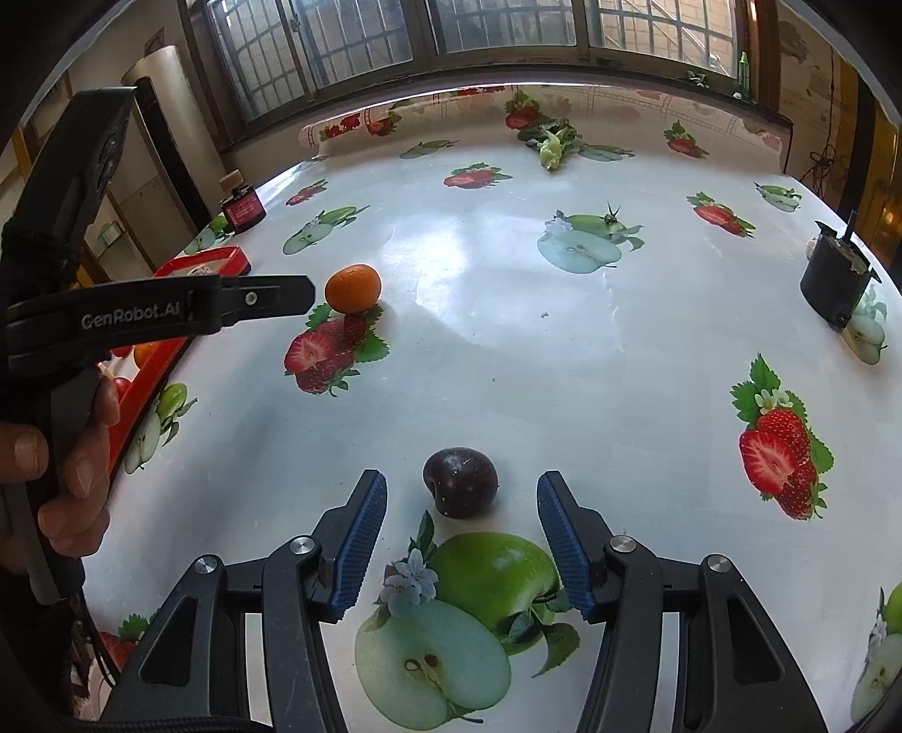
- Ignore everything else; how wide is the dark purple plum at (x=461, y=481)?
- The dark purple plum at (x=461, y=481): about 0.025 metres.
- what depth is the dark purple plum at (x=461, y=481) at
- The depth is 0.119 metres.
